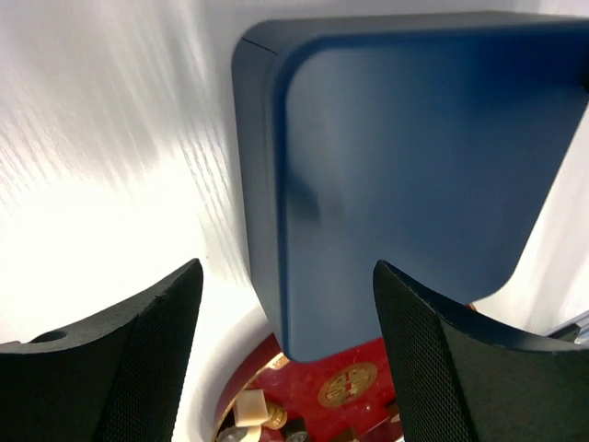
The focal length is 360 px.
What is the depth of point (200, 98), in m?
0.179
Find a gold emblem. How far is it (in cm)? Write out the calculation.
Location: (354, 379)
Endpoints: (320, 403), (375, 366)
Size in the image = √((375 − 320)² + (403 − 366)²) = 66 px
Actual size ≈ 6.9 cm
Distance = focal length × actual size / size in the image = 360 × 6.9 / 66 = 37.6 cm
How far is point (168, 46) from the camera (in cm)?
16.2
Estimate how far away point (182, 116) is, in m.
0.180
